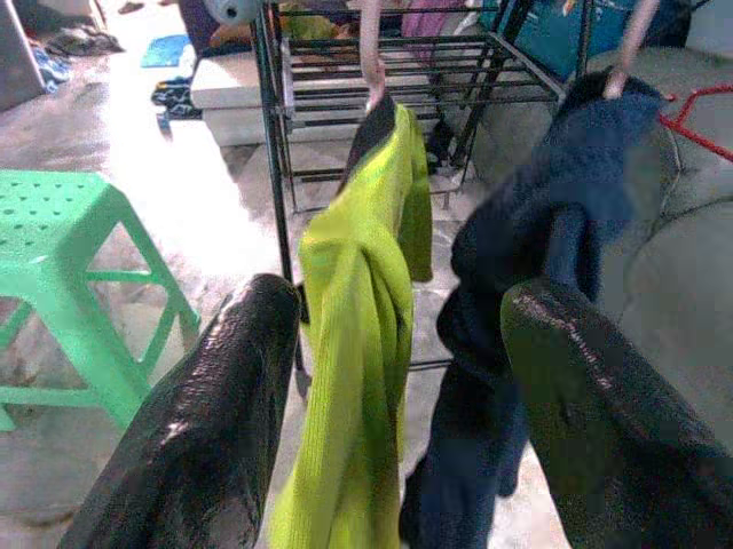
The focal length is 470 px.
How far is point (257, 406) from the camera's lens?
6.5 cm

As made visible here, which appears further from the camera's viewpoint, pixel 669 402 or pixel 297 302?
pixel 297 302

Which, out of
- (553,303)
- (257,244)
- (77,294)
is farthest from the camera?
(257,244)

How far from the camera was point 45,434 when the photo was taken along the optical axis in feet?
2.826

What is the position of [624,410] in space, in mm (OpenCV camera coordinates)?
(33, 17, 60)

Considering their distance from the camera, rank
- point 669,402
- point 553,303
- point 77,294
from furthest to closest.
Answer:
point 77,294, point 553,303, point 669,402

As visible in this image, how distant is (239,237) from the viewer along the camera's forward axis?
4.171 feet

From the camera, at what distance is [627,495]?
60 mm

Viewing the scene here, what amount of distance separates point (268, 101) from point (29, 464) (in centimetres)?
76.8

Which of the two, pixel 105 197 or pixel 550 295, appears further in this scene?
pixel 105 197

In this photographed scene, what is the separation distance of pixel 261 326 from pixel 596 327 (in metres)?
0.053

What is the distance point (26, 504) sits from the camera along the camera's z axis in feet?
2.576

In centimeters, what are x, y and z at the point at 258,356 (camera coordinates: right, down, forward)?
(-1.7, 1.2, 7.0)

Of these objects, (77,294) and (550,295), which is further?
(77,294)

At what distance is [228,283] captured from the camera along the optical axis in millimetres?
1145

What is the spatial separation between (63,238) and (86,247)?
36 mm

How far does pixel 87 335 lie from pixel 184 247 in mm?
530

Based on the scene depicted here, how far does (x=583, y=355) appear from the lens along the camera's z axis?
0.069m

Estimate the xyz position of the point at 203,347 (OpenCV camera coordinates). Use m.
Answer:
(-0.025, 0.010, 0.069)

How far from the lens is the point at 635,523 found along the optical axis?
0.059 meters

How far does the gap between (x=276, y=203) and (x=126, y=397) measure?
0.434 meters

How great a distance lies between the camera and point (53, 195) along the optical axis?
2.362 feet

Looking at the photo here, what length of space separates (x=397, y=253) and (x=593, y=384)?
0.113 metres
